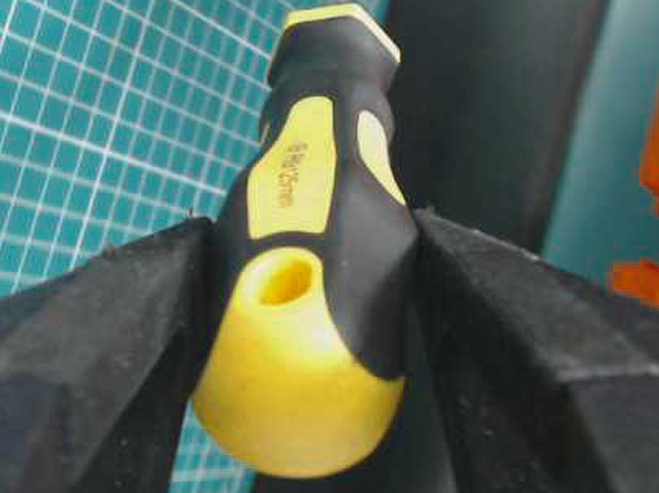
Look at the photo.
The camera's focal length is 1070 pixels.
<question>Let me know the depth of the spot at pixel 202,92. Answer in centimeters. Digits only.</question>
<answer>32.9</answer>
<question>Does the spot at pixel 51,64 lie beyond 20 cm of the camera? Return a boolean.</question>
<answer>true</answer>
<question>Which is farther from the spot the photo was taken from, the spot at pixel 18,43 or the spot at pixel 504,125?</question>
<answer>spot at pixel 504,125</answer>
<question>depth of the spot at pixel 623,153
Answer in centimeters. Digits only.</question>
<answer>53.7</answer>
<question>What's the camera's distance to the spot at pixel 513,12? Answer in centimeters. Digits only.</question>
<answer>50.8</answer>
<question>camera to the spot at pixel 604,148 distance pls
Answer in centimeters. Digits only.</question>
<answer>53.8</answer>
